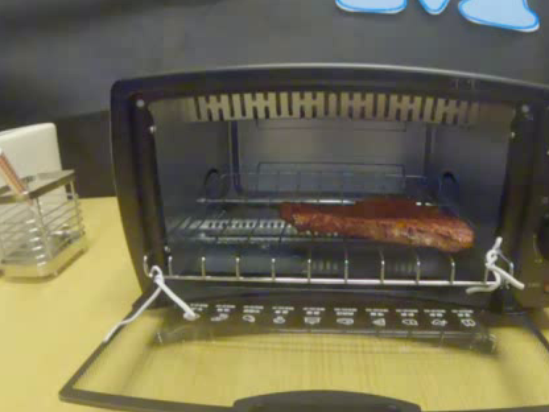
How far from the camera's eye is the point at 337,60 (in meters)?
0.641

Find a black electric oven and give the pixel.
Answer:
(366,188)

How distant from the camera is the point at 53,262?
1.346 feet

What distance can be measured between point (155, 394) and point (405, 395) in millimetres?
152

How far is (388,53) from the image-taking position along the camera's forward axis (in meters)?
0.633

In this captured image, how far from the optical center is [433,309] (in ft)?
0.913

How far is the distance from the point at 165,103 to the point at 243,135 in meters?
0.362

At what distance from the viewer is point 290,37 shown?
0.636 meters

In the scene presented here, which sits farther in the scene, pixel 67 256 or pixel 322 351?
pixel 67 256

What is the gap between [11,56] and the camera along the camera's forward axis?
62.2cm

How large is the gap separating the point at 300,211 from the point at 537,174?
16.6 centimetres

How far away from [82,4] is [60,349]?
2.148 feet

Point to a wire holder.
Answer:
(34,225)

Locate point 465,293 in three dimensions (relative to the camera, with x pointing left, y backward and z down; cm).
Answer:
(-13.8, -27.7, 6.8)

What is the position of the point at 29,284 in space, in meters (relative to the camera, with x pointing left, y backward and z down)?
(0.268, -0.395, 0.081)

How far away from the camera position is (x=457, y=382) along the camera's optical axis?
0.721 feet

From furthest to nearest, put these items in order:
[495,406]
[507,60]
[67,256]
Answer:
[507,60], [67,256], [495,406]

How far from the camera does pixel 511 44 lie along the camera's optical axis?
607mm

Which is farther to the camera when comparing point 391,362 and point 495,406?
point 391,362
